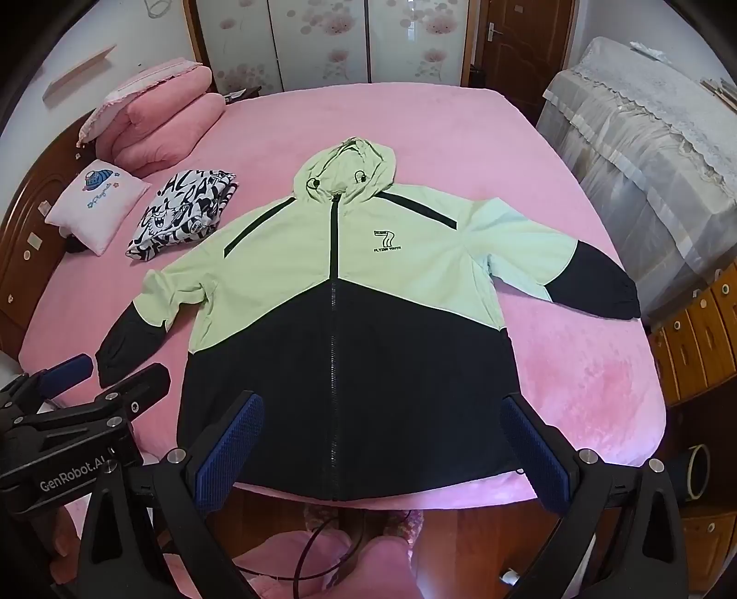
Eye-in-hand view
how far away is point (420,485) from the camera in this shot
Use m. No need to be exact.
Roughly 0.35 meters.
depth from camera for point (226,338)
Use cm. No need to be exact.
Roughly 48 centimeters.
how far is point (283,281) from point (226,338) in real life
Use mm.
Roughly 158 millimeters.
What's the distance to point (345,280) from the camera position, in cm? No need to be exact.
Roughly 52 centimeters.
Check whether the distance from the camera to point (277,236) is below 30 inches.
Yes.
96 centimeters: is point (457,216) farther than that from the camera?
No.
